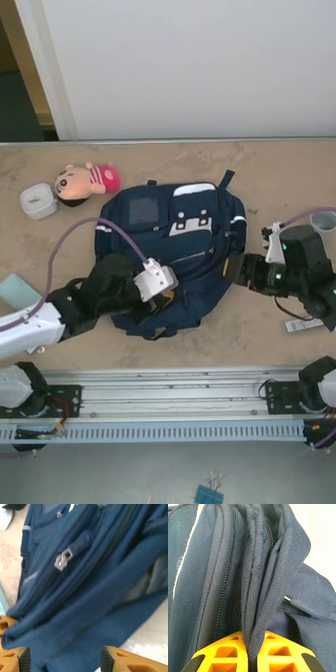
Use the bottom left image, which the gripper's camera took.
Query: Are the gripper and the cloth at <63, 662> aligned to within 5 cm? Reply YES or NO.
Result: NO
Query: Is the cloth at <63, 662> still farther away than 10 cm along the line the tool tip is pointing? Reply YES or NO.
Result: NO
